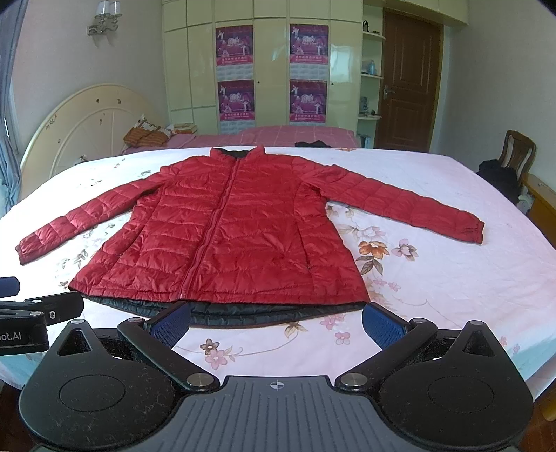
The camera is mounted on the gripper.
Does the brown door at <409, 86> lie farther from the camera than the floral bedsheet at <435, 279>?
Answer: yep
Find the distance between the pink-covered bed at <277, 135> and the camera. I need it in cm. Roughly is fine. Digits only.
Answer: 188
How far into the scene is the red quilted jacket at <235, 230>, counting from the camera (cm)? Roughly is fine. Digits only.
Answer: 46
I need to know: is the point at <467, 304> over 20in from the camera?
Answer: nope
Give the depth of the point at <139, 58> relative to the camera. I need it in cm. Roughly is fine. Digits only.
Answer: 171
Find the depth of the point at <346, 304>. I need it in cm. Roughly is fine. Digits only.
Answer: 33
